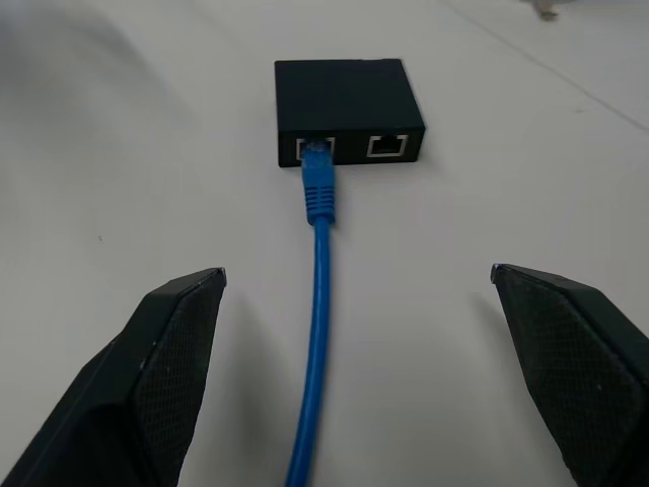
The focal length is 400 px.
the spot at (418, 140) observed depth (mm): 155
sensor-to-spot at (163, 405) distance (mm): 64
lens-to-spot at (137, 348) distance (mm): 62
farther one between the spot at (298, 155) and the spot at (582, 353): spot at (298, 155)
the spot at (288, 318)–the spot at (163, 405) distance (mm): 58
camera range to the spot at (309, 387) (mm): 107
the spot at (288, 318) camera depth (mm): 119
